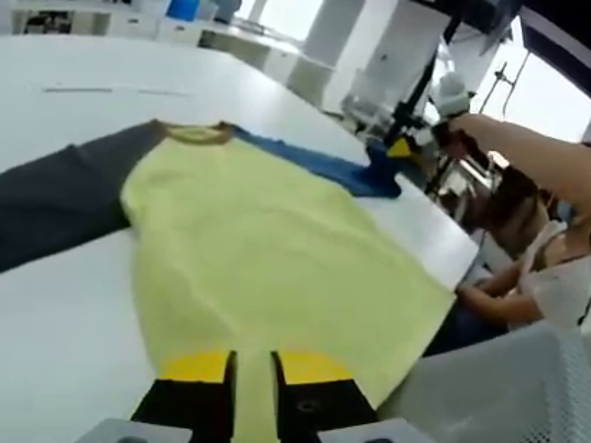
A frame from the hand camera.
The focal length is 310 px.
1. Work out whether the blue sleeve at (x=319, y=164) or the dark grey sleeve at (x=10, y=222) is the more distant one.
The blue sleeve
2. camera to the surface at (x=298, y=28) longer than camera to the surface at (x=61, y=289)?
Yes
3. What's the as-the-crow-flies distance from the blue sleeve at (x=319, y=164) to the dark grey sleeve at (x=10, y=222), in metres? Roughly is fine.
0.46 m
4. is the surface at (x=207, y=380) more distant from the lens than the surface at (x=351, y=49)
No
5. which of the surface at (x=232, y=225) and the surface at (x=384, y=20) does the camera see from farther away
The surface at (x=384, y=20)
